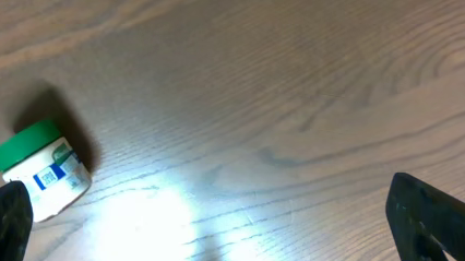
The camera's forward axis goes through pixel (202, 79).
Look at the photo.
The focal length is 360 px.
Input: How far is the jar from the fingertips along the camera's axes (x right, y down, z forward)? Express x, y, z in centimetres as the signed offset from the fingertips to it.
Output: (-15.1, 4.0, 22.7)
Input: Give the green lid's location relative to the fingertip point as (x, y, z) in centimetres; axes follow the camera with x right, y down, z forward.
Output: (-16.2, 2.3, 23.6)
